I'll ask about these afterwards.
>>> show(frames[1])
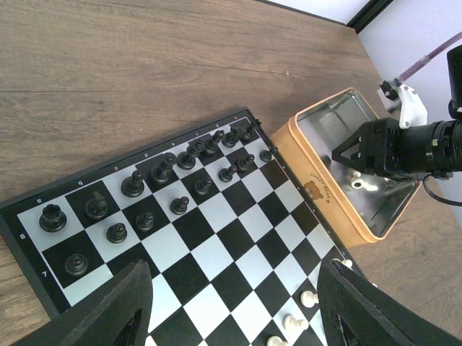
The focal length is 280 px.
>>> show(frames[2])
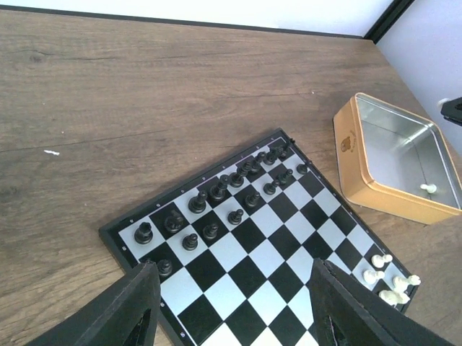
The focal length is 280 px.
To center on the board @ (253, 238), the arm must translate right.
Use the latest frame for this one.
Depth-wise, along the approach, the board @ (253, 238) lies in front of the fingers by 18.8 cm.
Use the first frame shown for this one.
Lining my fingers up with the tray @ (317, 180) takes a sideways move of 10.1 cm to the right.
